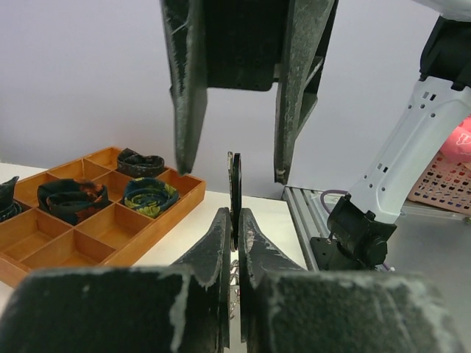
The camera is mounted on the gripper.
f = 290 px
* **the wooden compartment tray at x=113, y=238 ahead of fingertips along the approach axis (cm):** 14.8
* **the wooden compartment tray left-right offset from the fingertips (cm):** left: 21.0
